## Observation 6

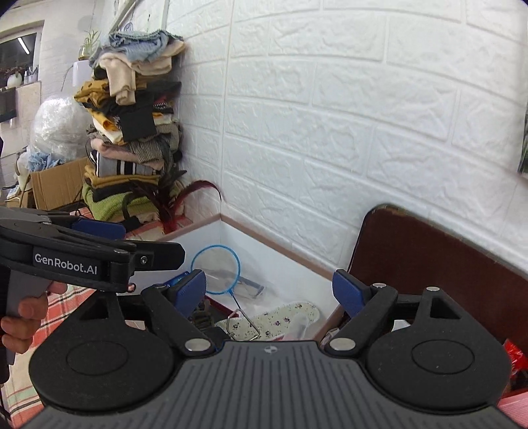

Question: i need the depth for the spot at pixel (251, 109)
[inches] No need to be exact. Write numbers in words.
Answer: sixteen inches

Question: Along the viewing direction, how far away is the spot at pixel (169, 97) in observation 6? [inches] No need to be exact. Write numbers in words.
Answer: twenty-two inches

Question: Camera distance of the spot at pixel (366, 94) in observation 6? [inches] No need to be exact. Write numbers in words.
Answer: ten inches

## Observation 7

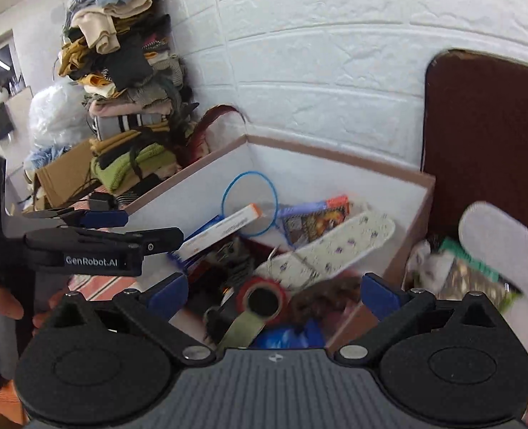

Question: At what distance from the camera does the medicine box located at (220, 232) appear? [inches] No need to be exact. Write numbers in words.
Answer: thirteen inches

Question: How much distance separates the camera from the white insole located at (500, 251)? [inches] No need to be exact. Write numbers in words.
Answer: seven inches

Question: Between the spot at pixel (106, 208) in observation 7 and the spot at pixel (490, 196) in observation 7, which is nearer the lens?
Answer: the spot at pixel (490, 196) in observation 7

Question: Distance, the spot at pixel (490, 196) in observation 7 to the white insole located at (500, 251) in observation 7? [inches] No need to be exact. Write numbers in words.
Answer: two inches

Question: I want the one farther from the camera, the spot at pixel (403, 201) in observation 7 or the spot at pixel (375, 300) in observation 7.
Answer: the spot at pixel (403, 201) in observation 7

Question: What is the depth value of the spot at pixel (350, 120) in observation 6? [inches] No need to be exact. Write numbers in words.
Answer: twelve inches

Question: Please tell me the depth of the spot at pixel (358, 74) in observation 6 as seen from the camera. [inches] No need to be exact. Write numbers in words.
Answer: ten inches

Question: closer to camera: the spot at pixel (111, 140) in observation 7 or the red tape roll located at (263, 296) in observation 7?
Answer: the red tape roll located at (263, 296) in observation 7

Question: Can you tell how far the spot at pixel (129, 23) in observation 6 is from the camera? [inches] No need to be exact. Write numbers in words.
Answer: twenty-eight inches

